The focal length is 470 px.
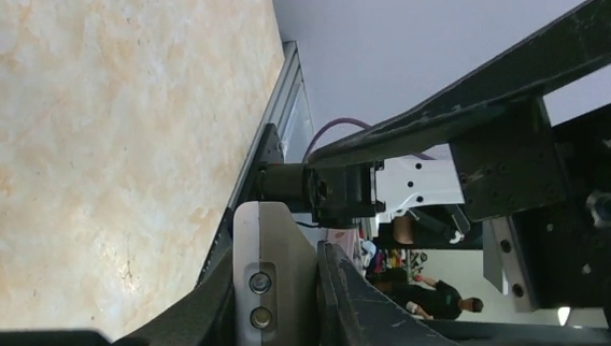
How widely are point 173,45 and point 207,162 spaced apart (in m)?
0.116

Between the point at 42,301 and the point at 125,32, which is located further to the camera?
the point at 125,32

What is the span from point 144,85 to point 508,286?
0.281m

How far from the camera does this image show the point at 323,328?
113mm

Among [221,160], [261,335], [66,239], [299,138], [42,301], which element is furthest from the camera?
[299,138]

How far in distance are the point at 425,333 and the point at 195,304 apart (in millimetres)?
46

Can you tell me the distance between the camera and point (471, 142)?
0.212 m

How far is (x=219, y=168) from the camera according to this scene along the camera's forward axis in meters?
0.481

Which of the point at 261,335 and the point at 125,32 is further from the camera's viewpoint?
the point at 125,32

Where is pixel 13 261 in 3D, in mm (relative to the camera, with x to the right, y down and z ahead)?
(-148, 45, 226)

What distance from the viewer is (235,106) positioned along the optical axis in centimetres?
52.7

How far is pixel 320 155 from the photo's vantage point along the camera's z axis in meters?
0.183

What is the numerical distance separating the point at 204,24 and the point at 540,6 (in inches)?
19.59

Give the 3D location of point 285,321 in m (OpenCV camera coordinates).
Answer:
(-0.005, 0.035, 0.106)

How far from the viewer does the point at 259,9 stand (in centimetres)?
62.3

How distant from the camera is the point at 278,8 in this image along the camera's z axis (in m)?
0.748

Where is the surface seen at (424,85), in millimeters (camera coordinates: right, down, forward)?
(199, -147, 800)

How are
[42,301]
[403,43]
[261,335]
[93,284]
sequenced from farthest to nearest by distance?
[403,43], [93,284], [42,301], [261,335]

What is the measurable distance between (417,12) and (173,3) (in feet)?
1.439

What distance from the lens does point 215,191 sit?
18.56 inches

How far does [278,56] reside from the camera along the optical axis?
0.701 m

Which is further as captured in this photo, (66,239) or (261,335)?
(66,239)

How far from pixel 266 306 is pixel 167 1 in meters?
0.345
